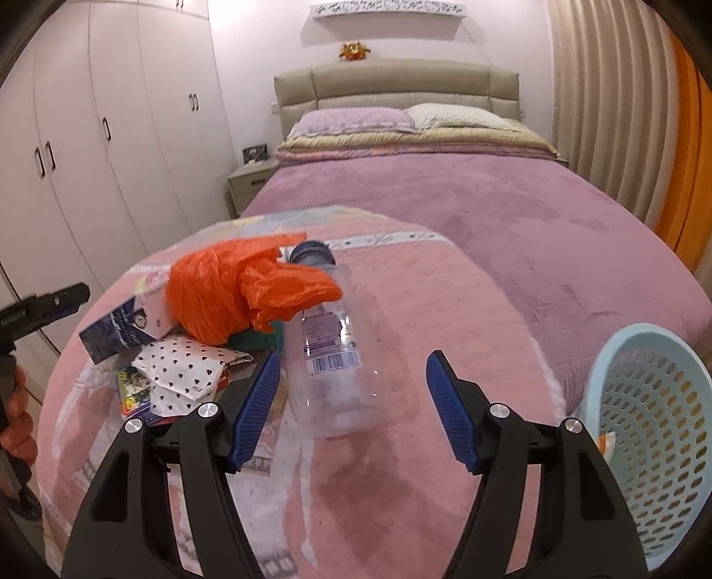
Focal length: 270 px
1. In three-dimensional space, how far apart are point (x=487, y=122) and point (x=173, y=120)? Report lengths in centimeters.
187.7 cm
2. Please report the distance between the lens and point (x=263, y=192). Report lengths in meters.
1.078 m
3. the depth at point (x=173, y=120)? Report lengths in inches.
44.1 in
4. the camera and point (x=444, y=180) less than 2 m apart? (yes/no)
yes
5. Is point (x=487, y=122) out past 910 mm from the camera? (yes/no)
yes
